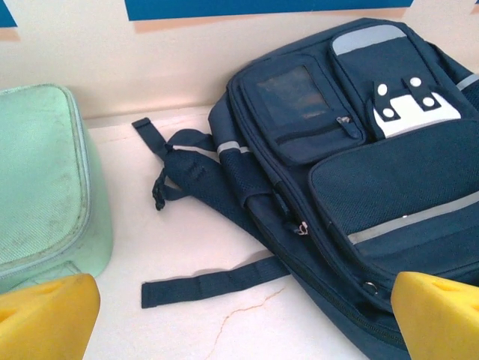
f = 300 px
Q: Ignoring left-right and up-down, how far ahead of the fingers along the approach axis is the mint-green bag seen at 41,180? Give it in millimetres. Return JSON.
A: {"result_mm": 166}
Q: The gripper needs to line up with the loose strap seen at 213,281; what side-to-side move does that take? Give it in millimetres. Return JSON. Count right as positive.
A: {"right_mm": -32}
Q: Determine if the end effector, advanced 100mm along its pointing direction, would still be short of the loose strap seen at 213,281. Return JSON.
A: {"result": true}
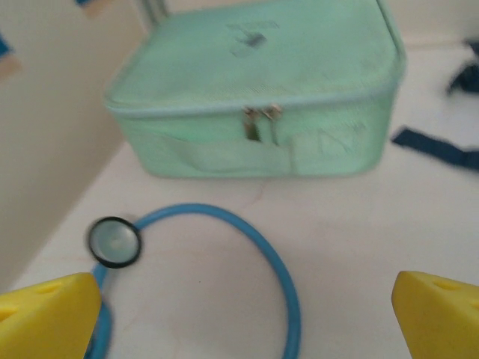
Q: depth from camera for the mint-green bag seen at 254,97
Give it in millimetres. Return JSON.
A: {"result_mm": 216}
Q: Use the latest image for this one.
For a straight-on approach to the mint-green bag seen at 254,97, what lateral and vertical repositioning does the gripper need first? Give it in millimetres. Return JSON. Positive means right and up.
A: {"right_mm": 7, "up_mm": 29}
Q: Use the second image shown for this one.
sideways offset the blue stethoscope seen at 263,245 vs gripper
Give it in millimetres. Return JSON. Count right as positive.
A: {"right_mm": 15}
